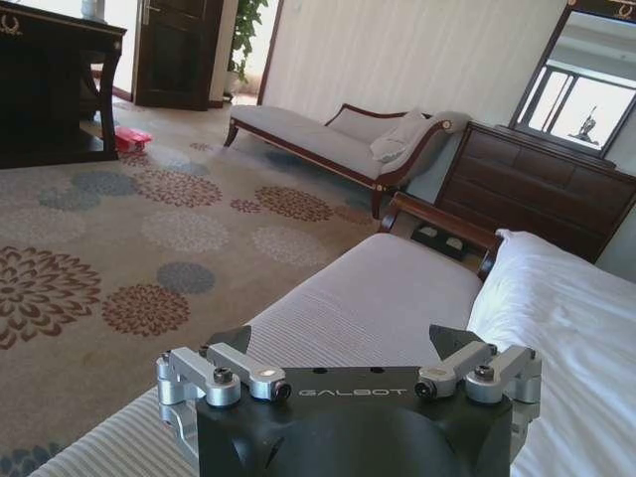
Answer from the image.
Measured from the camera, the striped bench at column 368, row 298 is 1.11 metres away.
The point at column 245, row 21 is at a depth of 5.00 metres.
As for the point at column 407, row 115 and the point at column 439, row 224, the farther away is the point at column 407, row 115.
